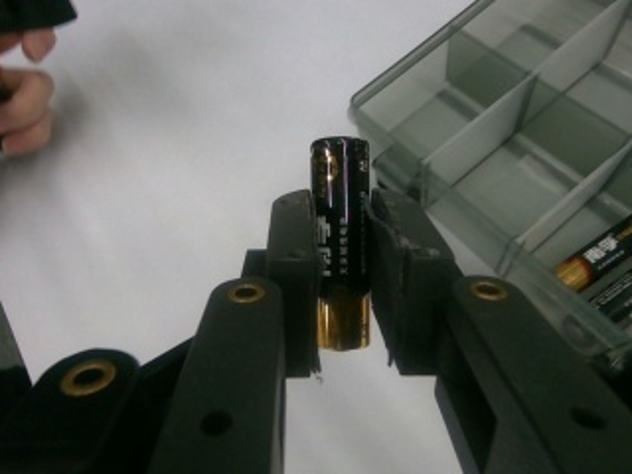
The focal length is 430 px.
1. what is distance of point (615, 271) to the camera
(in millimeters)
181 millimeters.
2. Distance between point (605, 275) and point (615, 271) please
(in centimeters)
About 0.5 centimeters apart.
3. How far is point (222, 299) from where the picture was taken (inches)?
I'd say 2.7 inches.
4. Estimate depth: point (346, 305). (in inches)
I'd say 3.9 inches.
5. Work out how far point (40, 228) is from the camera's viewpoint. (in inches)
Roughly 10.1 inches from the viewpoint.
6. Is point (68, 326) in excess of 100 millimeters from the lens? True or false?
true
